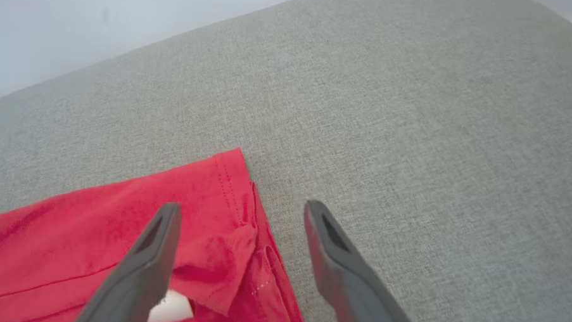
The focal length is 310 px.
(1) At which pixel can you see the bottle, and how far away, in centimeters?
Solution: I can't answer that: there isn't a bottle in the photo.
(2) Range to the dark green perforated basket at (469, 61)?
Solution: I don't see any dark green perforated basket in this image.
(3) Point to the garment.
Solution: (37, 286)
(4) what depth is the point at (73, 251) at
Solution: 17.8cm
